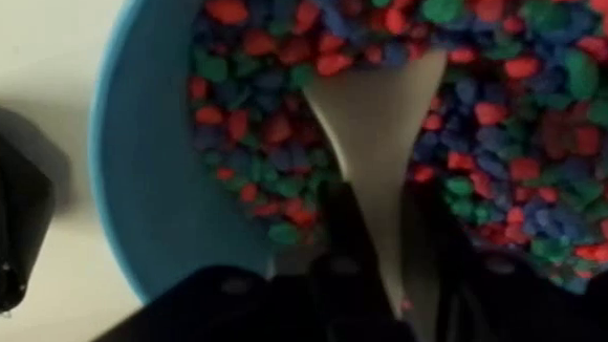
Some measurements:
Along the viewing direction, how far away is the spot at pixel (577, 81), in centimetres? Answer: Approx. 17.1 centimetres
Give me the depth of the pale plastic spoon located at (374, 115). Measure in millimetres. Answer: Approx. 169 millimetres
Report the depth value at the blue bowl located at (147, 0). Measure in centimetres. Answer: Approx. 12.6 centimetres
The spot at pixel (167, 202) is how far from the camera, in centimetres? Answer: Approx. 17.7 centimetres
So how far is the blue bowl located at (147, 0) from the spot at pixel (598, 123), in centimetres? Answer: Approx. 10.4 centimetres
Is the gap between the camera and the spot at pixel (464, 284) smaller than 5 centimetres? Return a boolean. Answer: False
